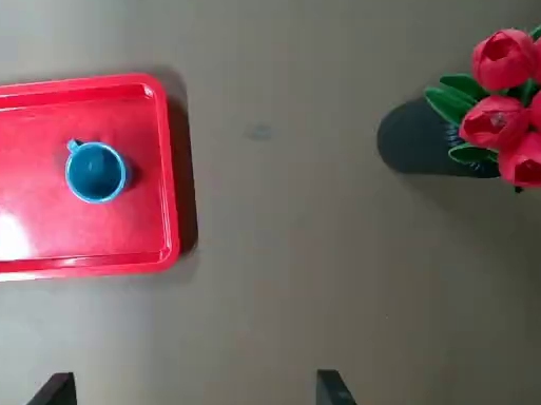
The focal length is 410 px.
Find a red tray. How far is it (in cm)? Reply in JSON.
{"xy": [21, 214], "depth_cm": 59.2}
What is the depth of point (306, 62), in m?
0.543
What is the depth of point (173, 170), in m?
0.573
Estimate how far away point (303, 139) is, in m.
0.559
